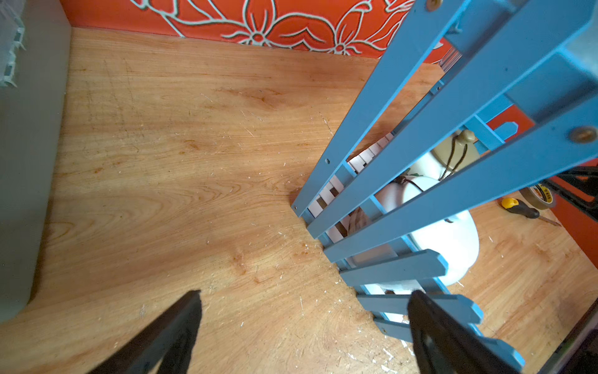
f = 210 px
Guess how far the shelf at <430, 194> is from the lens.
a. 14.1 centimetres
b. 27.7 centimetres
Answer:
a
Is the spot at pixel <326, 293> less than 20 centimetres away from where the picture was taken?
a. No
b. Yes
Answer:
a
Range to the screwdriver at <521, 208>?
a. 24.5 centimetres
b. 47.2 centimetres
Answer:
b
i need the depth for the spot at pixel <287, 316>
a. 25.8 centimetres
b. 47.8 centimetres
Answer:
a
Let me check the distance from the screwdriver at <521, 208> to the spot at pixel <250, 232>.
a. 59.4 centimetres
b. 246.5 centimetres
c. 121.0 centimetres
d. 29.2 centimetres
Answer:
a
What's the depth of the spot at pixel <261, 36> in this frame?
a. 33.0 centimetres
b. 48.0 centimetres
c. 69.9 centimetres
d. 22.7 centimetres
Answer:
b
